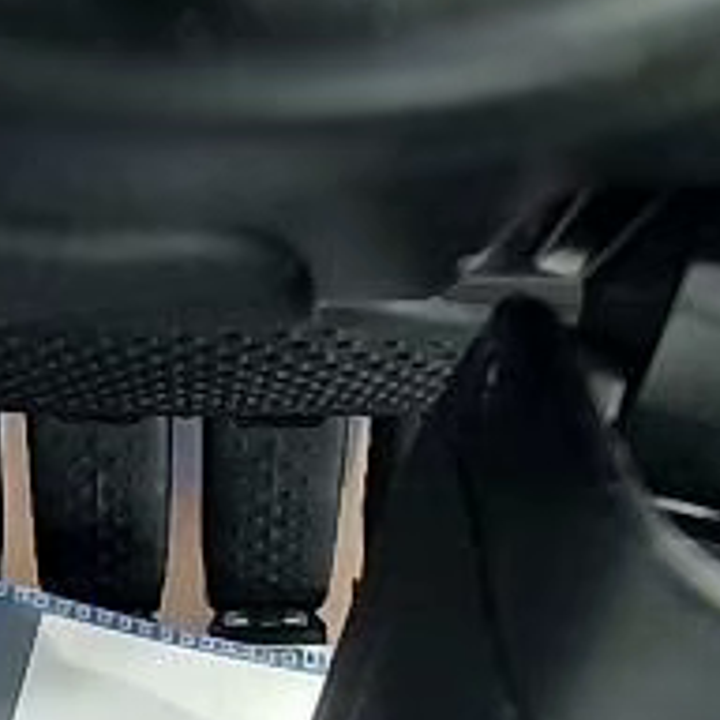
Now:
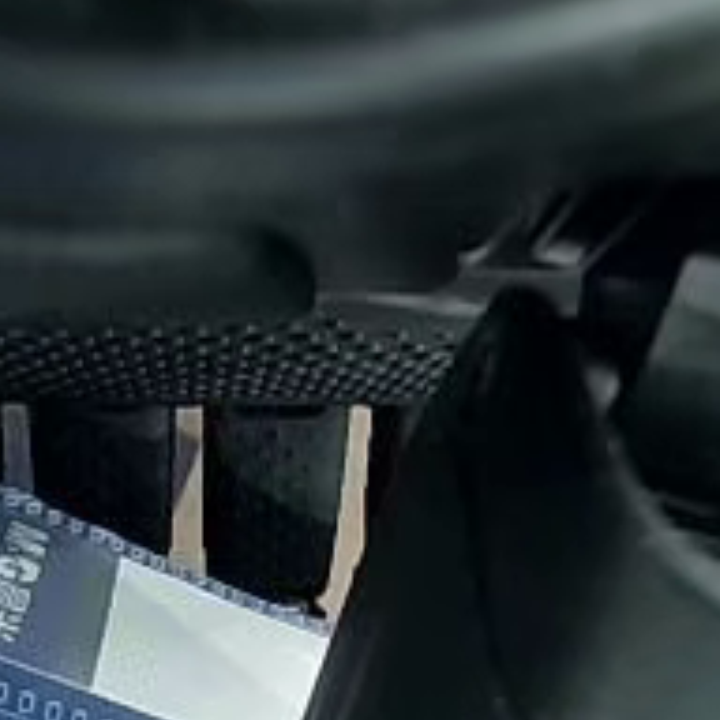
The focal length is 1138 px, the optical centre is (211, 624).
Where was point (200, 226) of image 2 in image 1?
on the gripper
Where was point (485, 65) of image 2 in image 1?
on the gripper
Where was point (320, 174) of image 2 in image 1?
on the gripper
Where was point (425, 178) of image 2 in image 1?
on the gripper
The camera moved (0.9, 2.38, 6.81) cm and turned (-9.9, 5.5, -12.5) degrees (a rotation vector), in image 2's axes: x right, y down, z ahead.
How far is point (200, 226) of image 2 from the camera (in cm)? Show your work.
Match in image 1: it moves with the camera, so can't triangulate
Depth by eye: about 5.2 cm
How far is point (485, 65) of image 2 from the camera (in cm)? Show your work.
Match in image 1: it moves with the camera, so can't triangulate
Depth by eye: about 4.4 cm
